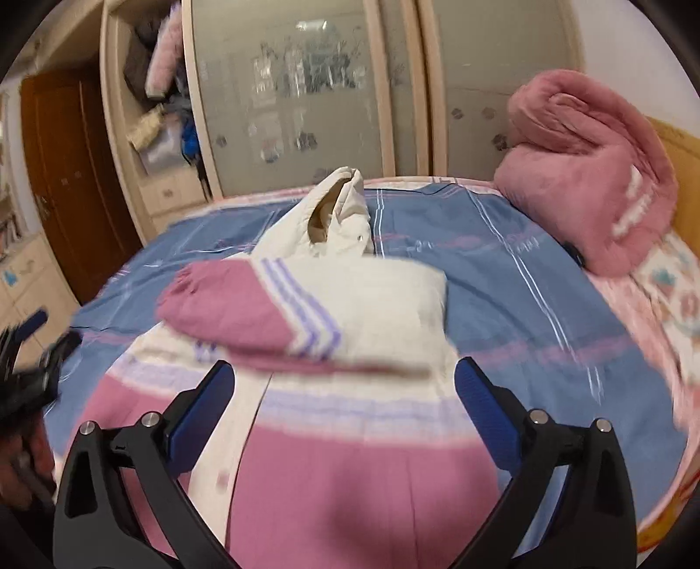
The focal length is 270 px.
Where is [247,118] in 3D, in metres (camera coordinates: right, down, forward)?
(-0.409, -0.686, 0.904)

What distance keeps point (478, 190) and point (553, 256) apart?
46.2 centimetres

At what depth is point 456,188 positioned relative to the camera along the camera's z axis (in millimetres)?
800

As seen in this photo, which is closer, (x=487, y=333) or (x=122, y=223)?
(x=487, y=333)

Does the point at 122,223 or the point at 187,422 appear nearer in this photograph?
the point at 187,422

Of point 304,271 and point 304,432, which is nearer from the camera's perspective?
point 304,432

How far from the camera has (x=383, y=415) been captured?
251 mm

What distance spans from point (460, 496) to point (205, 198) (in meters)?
1.429

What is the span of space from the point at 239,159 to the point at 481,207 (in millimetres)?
971

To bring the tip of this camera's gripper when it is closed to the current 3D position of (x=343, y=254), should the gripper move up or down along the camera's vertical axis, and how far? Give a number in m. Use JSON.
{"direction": "up", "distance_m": 0.091}

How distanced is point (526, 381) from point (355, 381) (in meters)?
0.213

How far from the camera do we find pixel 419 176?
3.511ft

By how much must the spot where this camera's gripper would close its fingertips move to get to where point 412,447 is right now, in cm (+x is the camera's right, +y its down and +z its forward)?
(6.1, 11.7, 8.6)

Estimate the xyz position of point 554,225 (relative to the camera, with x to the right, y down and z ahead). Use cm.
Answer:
(51.9, -15.0, 51.6)

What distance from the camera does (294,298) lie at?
13.09 inches

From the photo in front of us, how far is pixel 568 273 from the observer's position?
0.401m

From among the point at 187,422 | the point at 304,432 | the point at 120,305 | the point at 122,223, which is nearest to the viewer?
the point at 187,422

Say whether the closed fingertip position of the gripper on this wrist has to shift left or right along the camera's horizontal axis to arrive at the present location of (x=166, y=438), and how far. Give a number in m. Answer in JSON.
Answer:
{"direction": "left", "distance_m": 0.055}

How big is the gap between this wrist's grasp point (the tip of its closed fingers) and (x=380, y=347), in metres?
0.158

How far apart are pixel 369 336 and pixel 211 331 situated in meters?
0.200

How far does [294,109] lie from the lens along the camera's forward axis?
892mm

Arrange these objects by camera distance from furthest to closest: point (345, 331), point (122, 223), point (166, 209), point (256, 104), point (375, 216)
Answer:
point (122, 223), point (166, 209), point (256, 104), point (375, 216), point (345, 331)

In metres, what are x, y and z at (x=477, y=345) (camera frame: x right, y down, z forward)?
(0.177, 0.082, 0.327)

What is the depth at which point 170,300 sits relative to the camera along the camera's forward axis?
1.132 feet

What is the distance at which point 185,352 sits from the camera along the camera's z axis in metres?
0.327

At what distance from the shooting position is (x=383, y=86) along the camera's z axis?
32.30 inches

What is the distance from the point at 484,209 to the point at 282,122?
0.825 m
